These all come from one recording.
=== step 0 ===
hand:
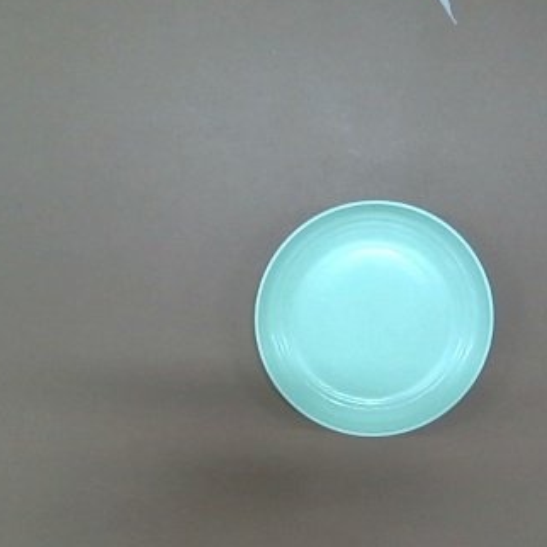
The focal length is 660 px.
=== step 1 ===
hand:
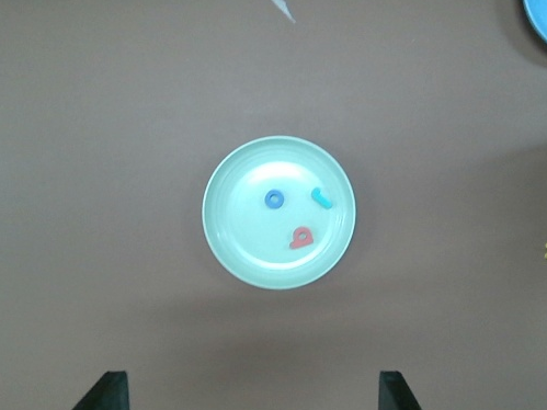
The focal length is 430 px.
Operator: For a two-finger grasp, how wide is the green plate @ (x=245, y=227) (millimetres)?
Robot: 198 millimeters
